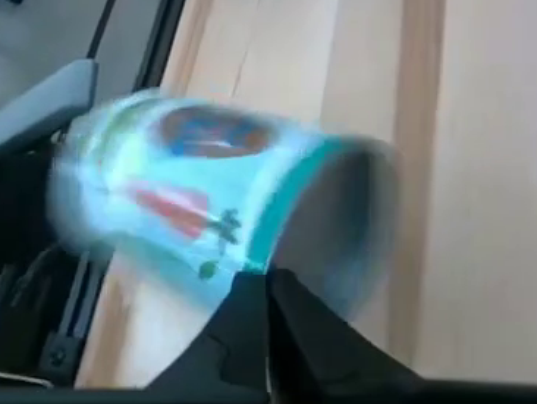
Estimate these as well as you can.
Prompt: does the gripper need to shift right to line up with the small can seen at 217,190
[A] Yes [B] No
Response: [B] No

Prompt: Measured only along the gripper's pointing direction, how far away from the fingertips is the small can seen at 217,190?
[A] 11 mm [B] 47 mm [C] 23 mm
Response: [A] 11 mm

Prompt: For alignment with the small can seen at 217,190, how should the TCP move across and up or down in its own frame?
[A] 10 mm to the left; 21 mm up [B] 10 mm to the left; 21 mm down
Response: [A] 10 mm to the left; 21 mm up

